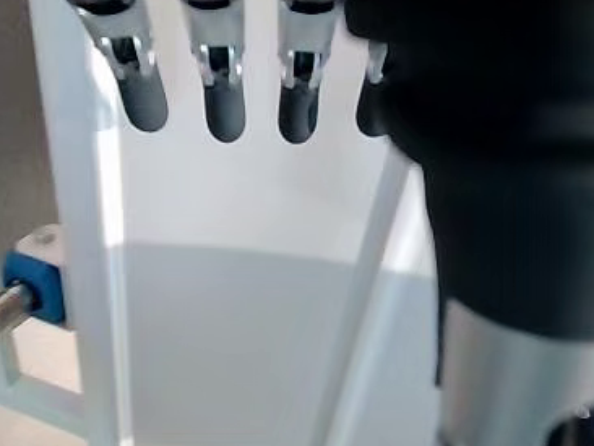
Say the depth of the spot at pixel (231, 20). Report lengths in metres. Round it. The spot at pixel (231, 20) has a depth from the camera of 0.15 m.
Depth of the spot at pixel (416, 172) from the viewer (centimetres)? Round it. The spot at pixel (416, 172) has a depth from the camera of 18 cm.
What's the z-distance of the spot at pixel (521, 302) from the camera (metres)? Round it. Looking through the camera, the spot at pixel (521, 302) is about 0.06 m away.
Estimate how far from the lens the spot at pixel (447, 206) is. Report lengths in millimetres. The spot at pixel (447, 206) has a depth from the camera of 63 mm.
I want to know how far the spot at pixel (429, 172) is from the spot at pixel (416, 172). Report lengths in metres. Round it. The 3D distance between the spot at pixel (429, 172) and the spot at pixel (416, 172) comes to 0.12 m.
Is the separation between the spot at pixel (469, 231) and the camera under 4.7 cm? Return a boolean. false
